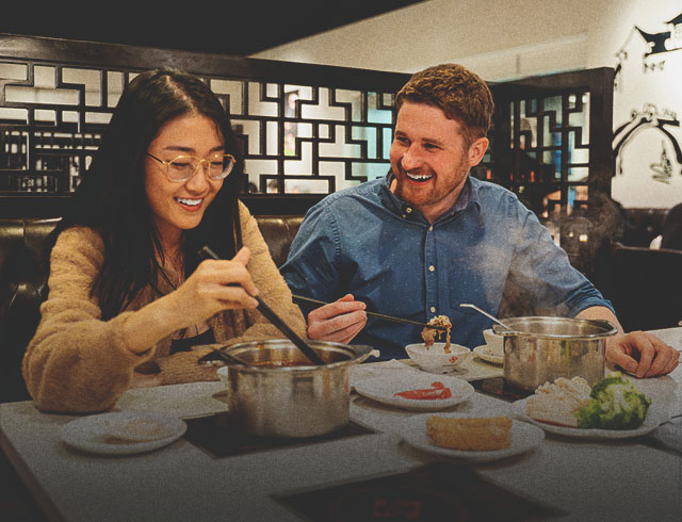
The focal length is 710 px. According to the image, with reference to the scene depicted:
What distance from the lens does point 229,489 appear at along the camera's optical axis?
3.16 feet

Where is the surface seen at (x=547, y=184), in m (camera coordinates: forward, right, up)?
(4.20, 1.23, 0.45)

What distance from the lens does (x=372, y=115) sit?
9984 mm

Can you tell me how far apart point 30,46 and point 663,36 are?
17.9 feet

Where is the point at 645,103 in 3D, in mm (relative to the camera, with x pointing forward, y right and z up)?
(6387, 2752, 1422)

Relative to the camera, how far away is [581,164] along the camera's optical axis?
13.7ft

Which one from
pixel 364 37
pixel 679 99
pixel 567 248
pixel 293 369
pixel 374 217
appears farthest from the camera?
pixel 364 37

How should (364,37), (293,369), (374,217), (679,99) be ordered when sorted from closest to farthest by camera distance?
1. (293,369)
2. (374,217)
3. (679,99)
4. (364,37)

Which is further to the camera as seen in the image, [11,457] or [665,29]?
[665,29]

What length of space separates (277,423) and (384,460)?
188 millimetres

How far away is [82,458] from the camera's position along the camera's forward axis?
107 centimetres

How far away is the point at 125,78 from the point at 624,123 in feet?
16.5

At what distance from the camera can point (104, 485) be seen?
976mm

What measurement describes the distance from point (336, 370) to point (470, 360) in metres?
0.80

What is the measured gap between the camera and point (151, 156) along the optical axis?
176cm

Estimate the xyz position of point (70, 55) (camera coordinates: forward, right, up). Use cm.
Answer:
(281, -107, 82)

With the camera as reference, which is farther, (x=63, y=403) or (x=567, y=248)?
(x=567, y=248)

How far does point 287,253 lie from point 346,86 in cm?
104

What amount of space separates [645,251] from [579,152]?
3924mm

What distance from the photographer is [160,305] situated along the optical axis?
1.27 m

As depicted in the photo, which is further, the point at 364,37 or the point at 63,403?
the point at 364,37

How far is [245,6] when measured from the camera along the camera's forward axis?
9.23 meters

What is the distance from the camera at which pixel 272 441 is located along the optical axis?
1152mm
